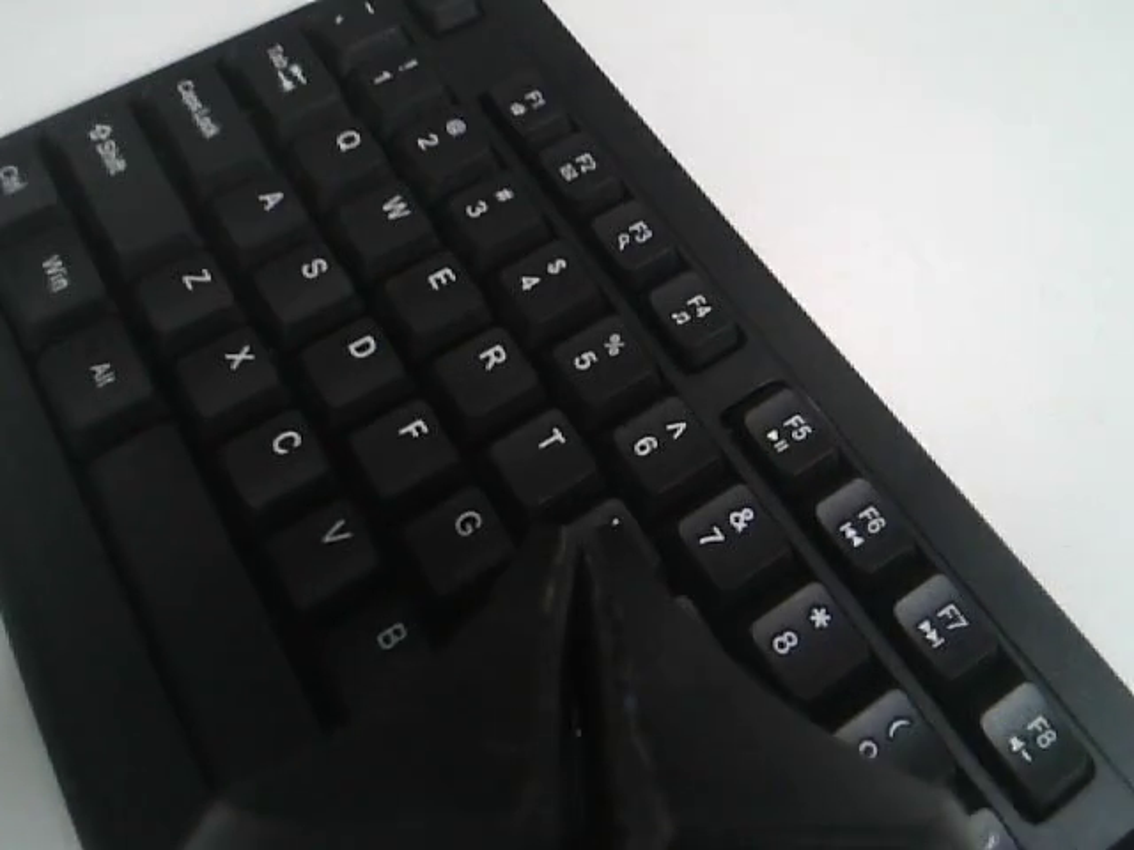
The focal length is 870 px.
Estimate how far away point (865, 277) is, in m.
0.189
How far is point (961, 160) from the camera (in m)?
0.203
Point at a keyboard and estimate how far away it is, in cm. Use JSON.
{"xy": [372, 300], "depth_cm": 16.2}
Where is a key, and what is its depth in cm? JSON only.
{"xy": [93, 376], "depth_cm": 15.4}
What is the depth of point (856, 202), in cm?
19.7
